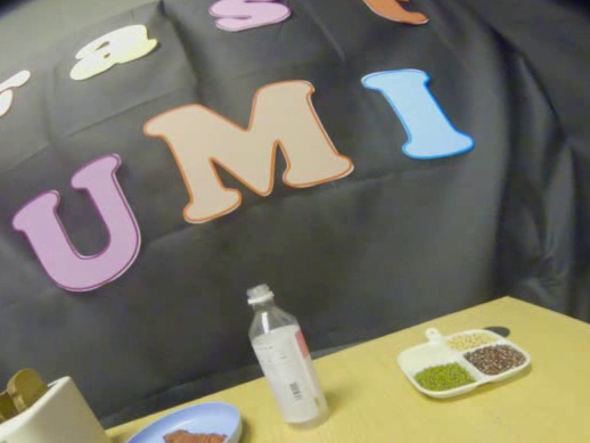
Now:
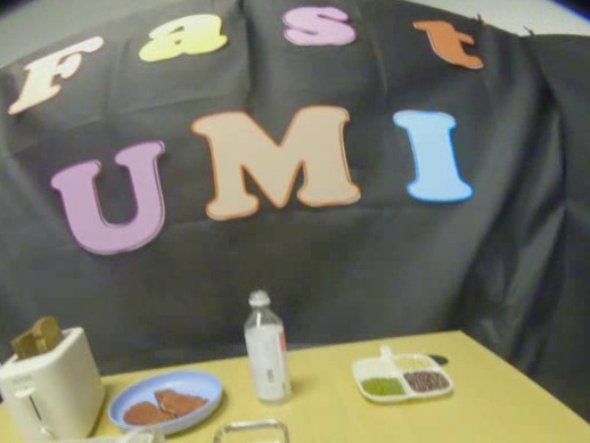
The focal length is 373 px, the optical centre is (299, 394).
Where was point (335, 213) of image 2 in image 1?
[330, 191]
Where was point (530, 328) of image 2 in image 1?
[578, 279]
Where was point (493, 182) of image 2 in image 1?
[491, 128]
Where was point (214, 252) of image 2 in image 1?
[207, 262]
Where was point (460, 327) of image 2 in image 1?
[506, 292]
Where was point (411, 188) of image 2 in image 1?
[406, 148]
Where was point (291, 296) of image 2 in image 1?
[308, 295]
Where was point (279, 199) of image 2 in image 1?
[263, 187]
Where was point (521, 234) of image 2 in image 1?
[537, 179]
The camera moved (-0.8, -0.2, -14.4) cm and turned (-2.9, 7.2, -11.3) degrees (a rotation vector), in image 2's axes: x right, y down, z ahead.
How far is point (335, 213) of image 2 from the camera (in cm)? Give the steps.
Match in image 1: (330, 191)
Lens distortion: too large to triangulate
Depth by eye ≈ 75.3 cm
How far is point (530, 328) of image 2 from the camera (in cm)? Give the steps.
Match in image 1: (578, 279)
Lens distortion: too large to triangulate
Depth by eye ≈ 89.3 cm
